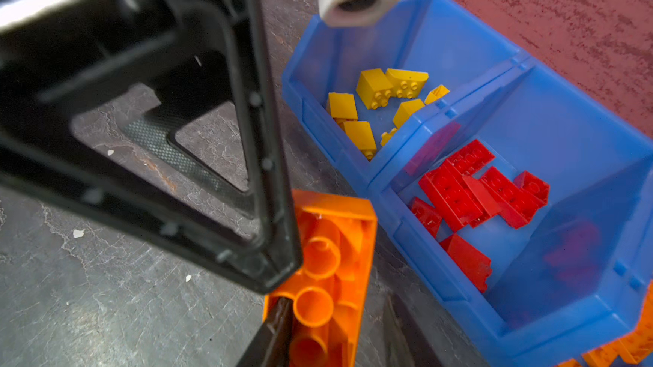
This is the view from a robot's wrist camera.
**Counting everything to the gripper's left as seen by the camera, is the red lego @ (x=424, y=211) one of the things counted?**
no

**Trimming the image from the bottom edge upward, which of the yellow block @ (x=374, y=88) or the orange two-by-four brick @ (x=327, y=289) stays visible longer?**
the yellow block

**If the gripper moved left, as seen from its wrist camera, would that carry it toward the yellow block @ (x=374, y=88)?**
no

